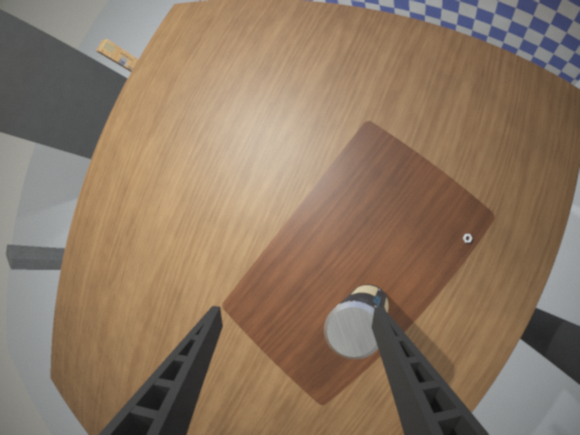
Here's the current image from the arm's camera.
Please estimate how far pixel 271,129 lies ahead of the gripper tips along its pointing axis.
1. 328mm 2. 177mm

1.

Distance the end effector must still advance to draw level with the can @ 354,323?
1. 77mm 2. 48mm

1.

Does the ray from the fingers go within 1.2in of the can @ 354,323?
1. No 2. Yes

1.

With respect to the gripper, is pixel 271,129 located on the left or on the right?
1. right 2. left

2.

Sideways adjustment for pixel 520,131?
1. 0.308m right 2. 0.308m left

1.

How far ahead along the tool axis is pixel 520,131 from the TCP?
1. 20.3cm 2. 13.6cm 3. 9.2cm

1.

